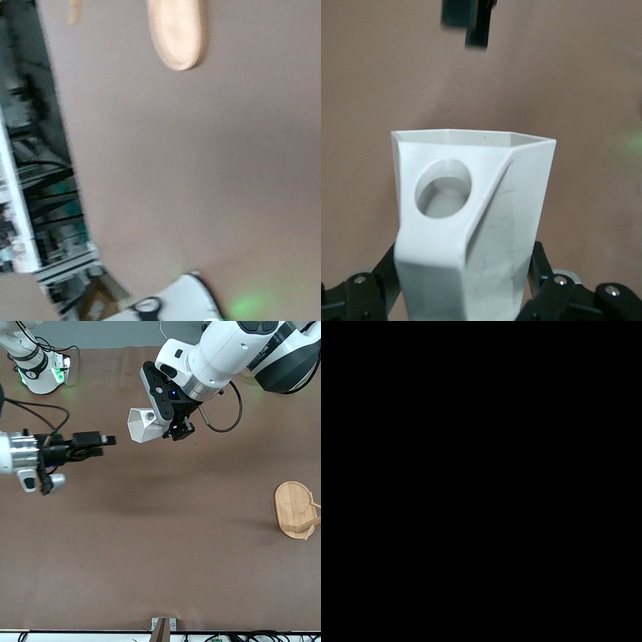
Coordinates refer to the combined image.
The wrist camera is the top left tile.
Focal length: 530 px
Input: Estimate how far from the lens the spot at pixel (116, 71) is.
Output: Looks like 113.9 cm.
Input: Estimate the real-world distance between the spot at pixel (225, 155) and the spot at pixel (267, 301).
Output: 24.9 cm or so.
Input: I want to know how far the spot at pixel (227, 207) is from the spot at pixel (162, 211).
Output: approx 27.5 cm
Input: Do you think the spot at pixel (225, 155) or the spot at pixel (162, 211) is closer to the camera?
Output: The spot at pixel (225, 155) is closer.
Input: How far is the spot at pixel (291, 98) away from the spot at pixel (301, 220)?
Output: roughly 17.0 cm
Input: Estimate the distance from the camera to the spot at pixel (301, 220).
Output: The depth is 70.8 cm.
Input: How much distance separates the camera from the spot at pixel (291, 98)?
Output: It's roughly 66.0 cm from the lens.
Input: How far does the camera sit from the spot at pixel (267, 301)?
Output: Looks like 84.3 cm.
